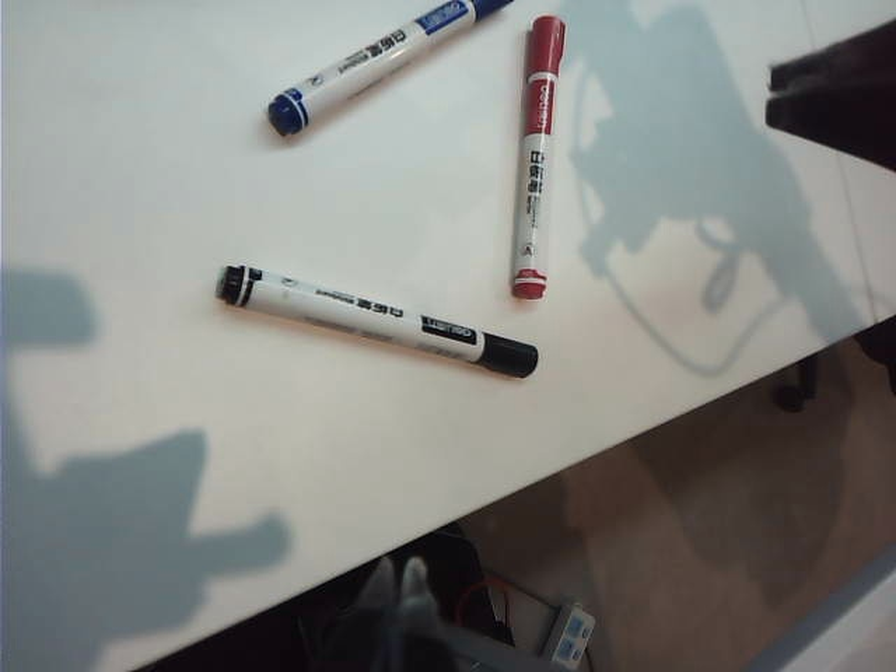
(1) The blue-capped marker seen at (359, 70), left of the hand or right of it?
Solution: Left
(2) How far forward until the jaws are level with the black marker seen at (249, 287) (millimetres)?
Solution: 153mm
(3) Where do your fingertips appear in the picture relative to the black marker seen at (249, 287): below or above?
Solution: Below
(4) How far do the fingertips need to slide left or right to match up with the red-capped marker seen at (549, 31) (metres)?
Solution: 0.052m to the right
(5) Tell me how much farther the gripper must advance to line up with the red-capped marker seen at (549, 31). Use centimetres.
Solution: 29.2cm
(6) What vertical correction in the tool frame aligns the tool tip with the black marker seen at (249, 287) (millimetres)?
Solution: 20mm down
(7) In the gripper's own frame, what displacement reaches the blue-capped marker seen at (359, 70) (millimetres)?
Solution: 36mm to the left; 47mm up; 227mm forward
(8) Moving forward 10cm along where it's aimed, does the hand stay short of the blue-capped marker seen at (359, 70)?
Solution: Yes
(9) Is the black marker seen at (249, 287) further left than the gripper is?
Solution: Yes
